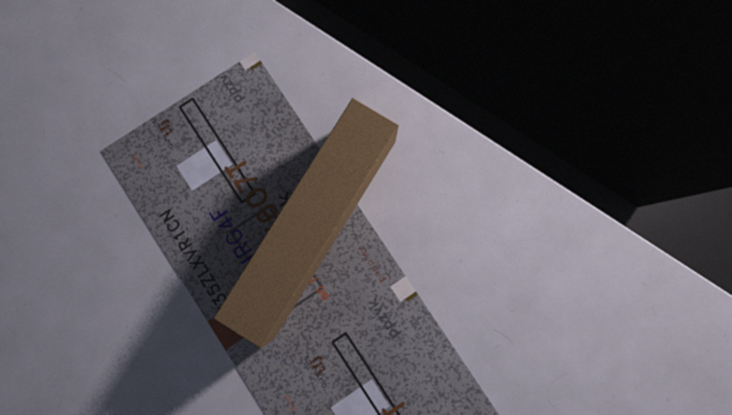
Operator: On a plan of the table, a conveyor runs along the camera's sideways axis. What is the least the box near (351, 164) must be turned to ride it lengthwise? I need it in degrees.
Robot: 59
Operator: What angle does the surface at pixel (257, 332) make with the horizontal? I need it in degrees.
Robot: 0
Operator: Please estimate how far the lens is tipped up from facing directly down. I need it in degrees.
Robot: 6
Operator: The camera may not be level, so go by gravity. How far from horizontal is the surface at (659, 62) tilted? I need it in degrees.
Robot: 90
